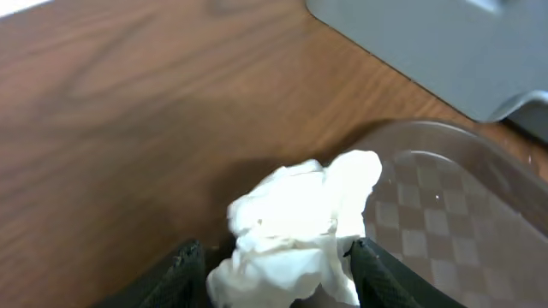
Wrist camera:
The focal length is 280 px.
What's the lateral misalignment of the crumpled white tissue seen at (294,223) relative to the jaws?

right by 0.3 in

What's the along-axis gap between the gripper tips and the crumpled white tissue seen at (294,223)?

0.2 in

In the eye-in-hand camera, how far vertically is the crumpled white tissue seen at (294,223) from the gripper's approach line?

up by 0.3 in

